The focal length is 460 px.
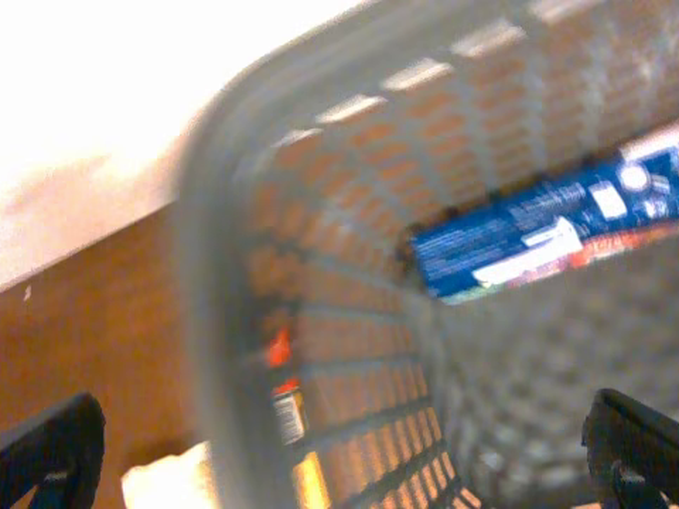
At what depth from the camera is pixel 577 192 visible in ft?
1.008

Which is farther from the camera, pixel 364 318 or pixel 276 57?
pixel 364 318

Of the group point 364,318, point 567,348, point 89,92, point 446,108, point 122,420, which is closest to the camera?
point 446,108

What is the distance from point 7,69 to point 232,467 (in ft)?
1.174

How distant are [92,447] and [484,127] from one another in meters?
0.254

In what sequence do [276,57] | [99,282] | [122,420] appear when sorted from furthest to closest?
[99,282] → [122,420] → [276,57]

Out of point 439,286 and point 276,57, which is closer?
point 276,57

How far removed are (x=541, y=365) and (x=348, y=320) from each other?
17.3 cm

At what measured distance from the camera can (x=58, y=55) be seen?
0.360 meters

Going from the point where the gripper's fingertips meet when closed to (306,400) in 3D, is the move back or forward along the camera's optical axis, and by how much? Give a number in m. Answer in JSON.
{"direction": "forward", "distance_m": 0.134}

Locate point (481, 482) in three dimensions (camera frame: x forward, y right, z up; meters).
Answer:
(0.353, 0.112, -0.179)

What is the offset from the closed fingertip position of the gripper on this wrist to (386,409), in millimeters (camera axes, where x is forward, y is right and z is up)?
(203, 27, -67)

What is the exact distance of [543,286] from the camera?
1.206ft

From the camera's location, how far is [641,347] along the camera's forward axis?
0.332 m

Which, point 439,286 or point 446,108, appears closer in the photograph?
point 446,108

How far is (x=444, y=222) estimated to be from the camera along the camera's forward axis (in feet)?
1.181

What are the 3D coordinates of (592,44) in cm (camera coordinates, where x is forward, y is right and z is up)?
(22.6, 12.8, 10.7)

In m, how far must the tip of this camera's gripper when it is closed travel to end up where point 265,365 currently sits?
0.125

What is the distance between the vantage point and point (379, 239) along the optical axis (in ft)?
1.143

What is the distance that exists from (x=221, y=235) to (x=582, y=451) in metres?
0.173

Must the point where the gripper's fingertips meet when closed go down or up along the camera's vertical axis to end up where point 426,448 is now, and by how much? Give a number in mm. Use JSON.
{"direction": "down", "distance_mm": 106}

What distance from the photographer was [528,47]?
21.5 centimetres

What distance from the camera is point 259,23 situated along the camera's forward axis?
1.243 ft

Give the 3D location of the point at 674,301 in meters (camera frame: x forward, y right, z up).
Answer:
(0.330, 0.251, -0.036)

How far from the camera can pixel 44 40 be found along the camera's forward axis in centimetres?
34.4

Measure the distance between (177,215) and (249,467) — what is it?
0.112 meters

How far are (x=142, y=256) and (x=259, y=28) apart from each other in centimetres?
34.4
